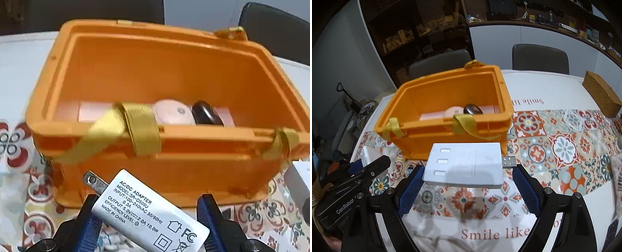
The picture puts the orange bin located at (234, 61) at a depth of 34 cm.
The camera sees the spot at (103, 104) at a depth of 37 cm.
Measured from the camera, the white AC adapter located at (148, 218) is 9 cm away.
The yellow strap located at (138, 128) sits 17 cm from the camera.
Seen from the camera, the spot at (183, 30) lies at a depth of 31 cm.
The distance from the camera to the spot at (10, 191) is 26 cm.
